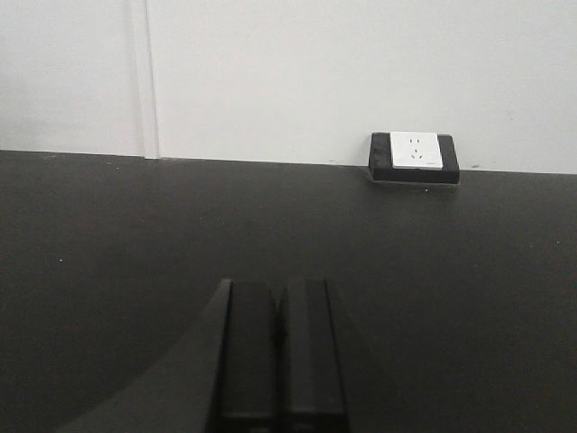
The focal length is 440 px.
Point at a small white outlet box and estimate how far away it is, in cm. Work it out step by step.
Pixel: (413, 149)
Edge pixels: (391, 150), (439, 150)
Size in the image = 439 − 391 = 48 px
Physical size ≈ 8.4 cm
Distance = focal length × physical size / size in the image = 440 × 8.4 / 48 = 77.0 cm
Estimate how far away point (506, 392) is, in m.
0.334
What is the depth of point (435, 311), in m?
0.425
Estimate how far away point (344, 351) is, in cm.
8.7
